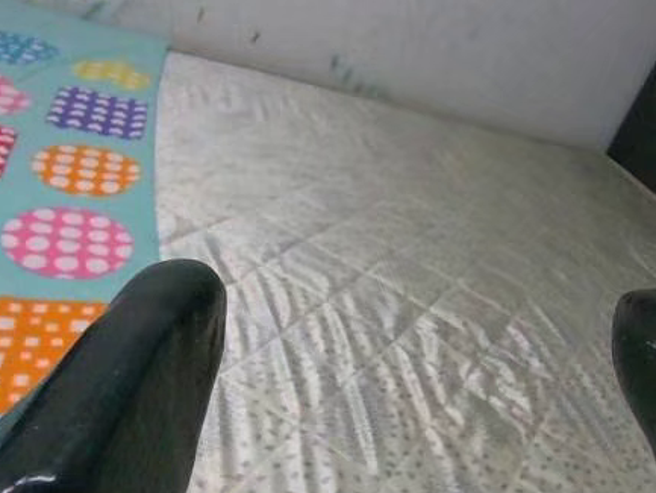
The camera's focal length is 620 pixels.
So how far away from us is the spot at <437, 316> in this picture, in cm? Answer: 78.5 cm from the camera.
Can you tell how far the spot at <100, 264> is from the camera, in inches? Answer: Roughly 27.0 in from the viewpoint.
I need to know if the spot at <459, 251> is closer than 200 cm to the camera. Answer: yep
